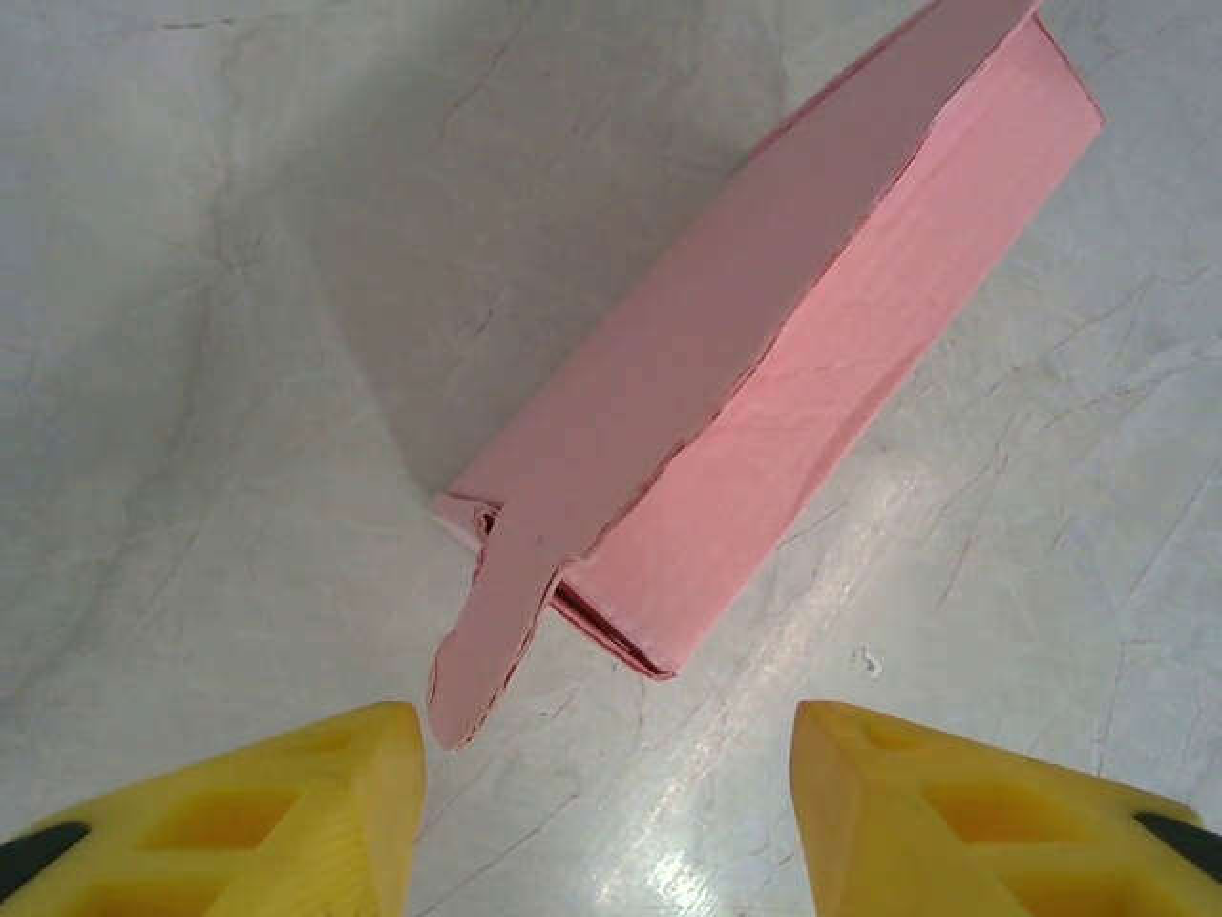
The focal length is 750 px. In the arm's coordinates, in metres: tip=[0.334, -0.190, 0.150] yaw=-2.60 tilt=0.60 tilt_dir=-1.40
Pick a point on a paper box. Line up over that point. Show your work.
Paper box: at (701, 488)
Going straight down, the gripper lands at: (496, 626)
Offset right in the picture ≈ 0.024 m
Offset up in the picture ≈ 0.034 m
Picture right, in the arm's axes = (cos(yaw), sin(yaw)) = (cos(-2.60), sin(-2.60)) = (-0.857, -0.516)
Picture up, in the arm's axes = (-sin(yaw), cos(yaw)) = (0.516, -0.857)
Move = offset right × picture right + offset up × picture up = 0.024 × (-0.857, -0.516) + 0.034 × (0.516, -0.857) = (-0.003, -0.042) m
New position = tip + move = (0.334, -0.190) + (-0.003, -0.042) = (0.331, -0.232) m
Length of the move = √((-0.003)² + (-0.042)²) = 0.042 m
Lined up before the move (within 0.02 m)? 0.042 ≥ 0.02, so no
